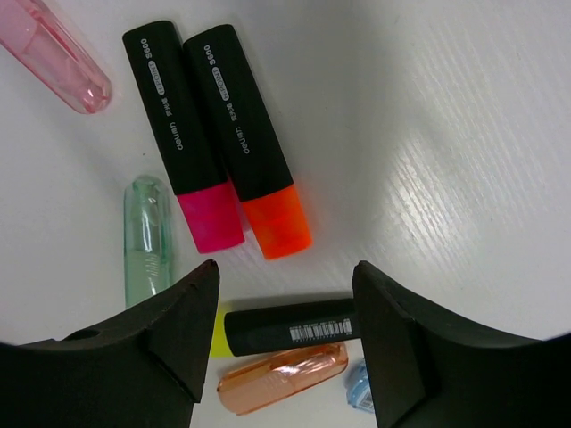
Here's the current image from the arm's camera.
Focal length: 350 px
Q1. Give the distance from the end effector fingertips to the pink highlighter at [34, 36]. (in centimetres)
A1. Roughly 15cm.

